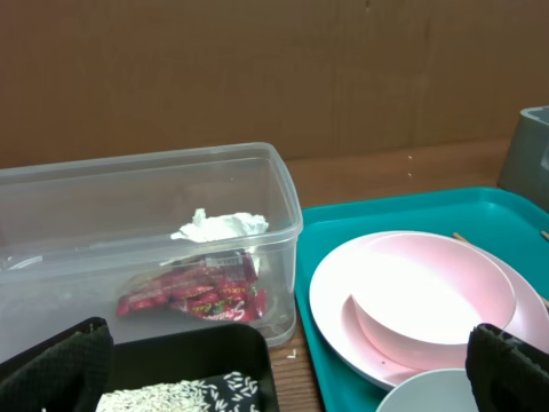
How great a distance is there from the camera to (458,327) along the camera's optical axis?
29.1 cm

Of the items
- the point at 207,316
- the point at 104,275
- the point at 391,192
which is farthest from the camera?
the point at 391,192

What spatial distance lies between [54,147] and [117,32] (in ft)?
0.672

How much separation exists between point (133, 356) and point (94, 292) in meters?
0.051

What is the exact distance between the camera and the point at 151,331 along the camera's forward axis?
27.3cm

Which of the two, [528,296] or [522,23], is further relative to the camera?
[522,23]

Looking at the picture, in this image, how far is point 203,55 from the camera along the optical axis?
537 millimetres

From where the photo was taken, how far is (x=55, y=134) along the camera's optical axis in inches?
22.66

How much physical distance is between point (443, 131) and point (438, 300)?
41.3 cm

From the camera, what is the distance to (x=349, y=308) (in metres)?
0.304

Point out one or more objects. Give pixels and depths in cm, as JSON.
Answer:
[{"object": "larger white plate", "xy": [327, 326], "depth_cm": 28.6}]

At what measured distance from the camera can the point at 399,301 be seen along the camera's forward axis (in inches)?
12.56

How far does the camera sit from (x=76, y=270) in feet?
0.783

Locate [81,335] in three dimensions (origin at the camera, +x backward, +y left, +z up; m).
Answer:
(-0.084, 0.043, -0.029)

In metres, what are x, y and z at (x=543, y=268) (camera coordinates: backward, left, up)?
(-0.352, -0.266, -0.062)

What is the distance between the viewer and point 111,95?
554 millimetres

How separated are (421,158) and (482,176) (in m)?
0.101

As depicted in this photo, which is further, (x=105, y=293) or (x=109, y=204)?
(x=109, y=204)
